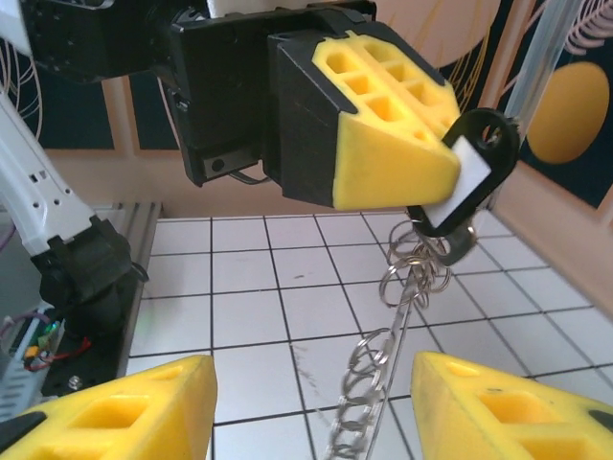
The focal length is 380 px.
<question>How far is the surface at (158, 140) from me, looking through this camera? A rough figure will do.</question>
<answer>674 mm</answer>
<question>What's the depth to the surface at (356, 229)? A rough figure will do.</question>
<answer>733 mm</answer>
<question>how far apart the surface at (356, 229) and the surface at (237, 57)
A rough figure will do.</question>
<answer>614 mm</answer>
